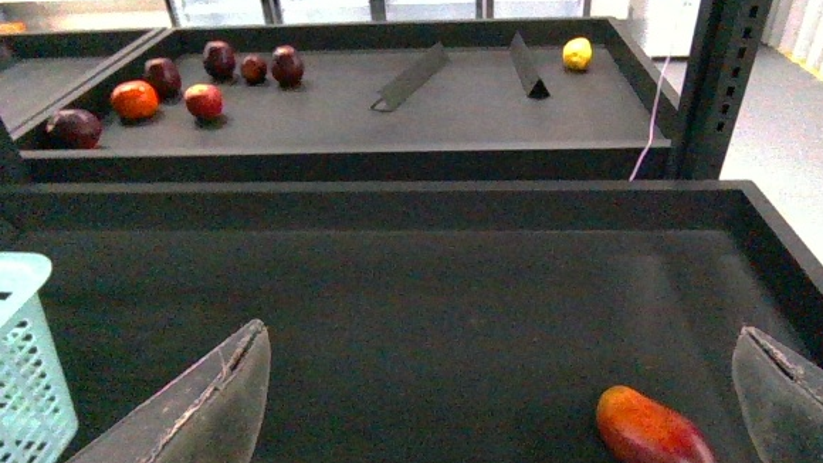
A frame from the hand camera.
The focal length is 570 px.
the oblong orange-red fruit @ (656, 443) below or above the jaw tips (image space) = below
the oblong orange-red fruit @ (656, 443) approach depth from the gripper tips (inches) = 10
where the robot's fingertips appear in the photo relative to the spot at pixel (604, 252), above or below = below
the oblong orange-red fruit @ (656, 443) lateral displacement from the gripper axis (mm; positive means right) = 163
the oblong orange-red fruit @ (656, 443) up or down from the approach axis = down
